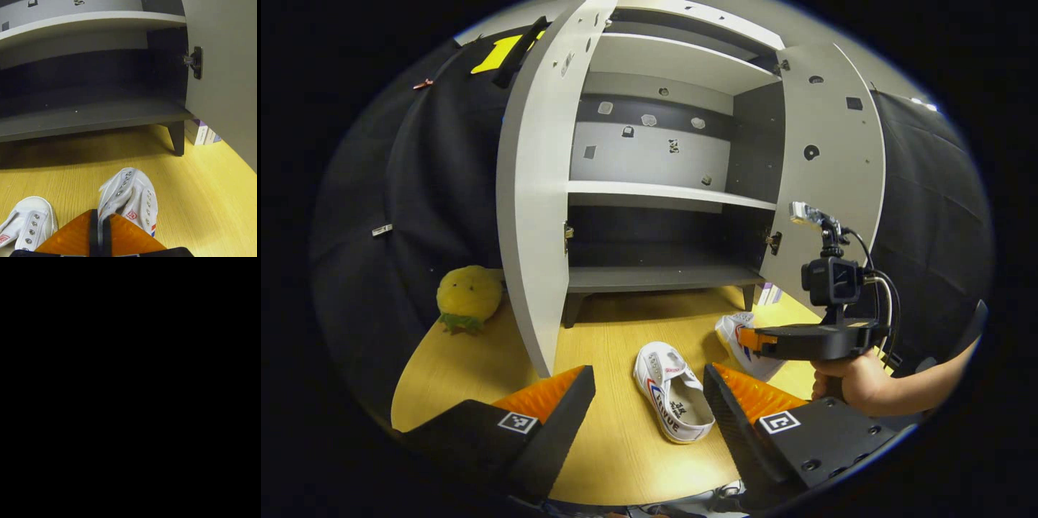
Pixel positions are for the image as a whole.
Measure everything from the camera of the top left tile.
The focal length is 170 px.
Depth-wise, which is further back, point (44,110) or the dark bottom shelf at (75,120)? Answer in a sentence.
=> Of point (44,110) and the dark bottom shelf at (75,120), the more remote from the camera is point (44,110).
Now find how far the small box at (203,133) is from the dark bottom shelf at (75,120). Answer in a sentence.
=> A straight line from the dark bottom shelf at (75,120) to the small box at (203,133) would be 31.3cm long.
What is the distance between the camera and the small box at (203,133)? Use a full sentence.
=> The distance from the camera to the small box at (203,133) comes out to 39.8cm.
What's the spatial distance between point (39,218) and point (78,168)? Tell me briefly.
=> The 3D distance between point (39,218) and point (78,168) comes to 16.5cm.
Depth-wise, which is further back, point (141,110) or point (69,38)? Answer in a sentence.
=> Comparing point (141,110) with point (69,38), the object at greater depth is point (69,38).
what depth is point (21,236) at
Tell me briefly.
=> Measured from the camera, point (21,236) is 13.0cm away.
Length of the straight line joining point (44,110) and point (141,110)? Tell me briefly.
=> The straight-line distance between point (44,110) and point (141,110) is 20.4cm.
